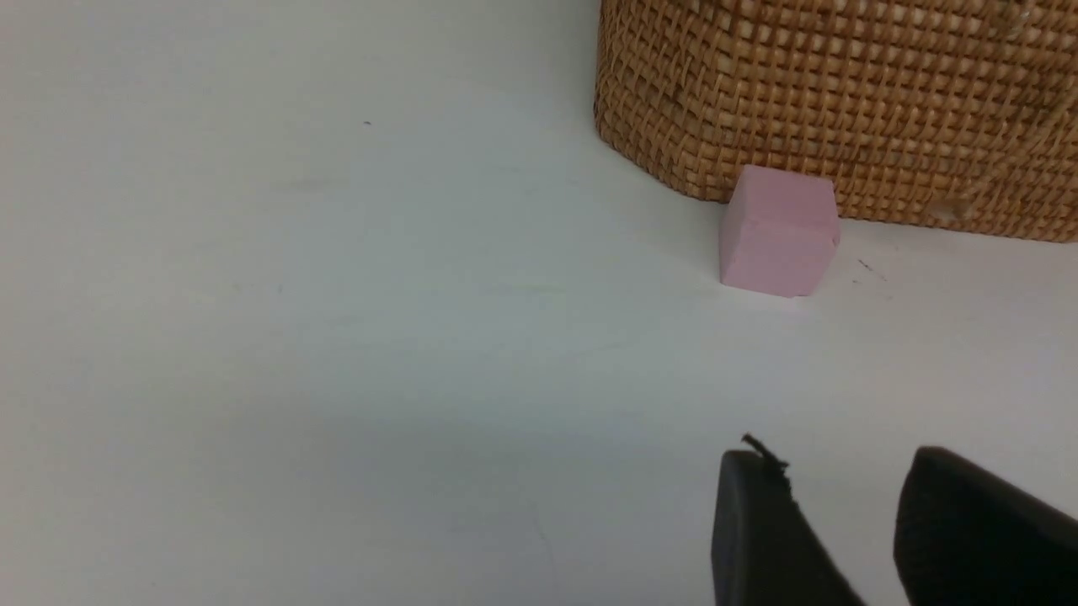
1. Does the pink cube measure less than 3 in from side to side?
yes
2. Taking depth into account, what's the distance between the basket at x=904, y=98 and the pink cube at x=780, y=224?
The basket at x=904, y=98 and the pink cube at x=780, y=224 are 2.9 in apart.
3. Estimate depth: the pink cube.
The pink cube sits 11.0 in from the camera.
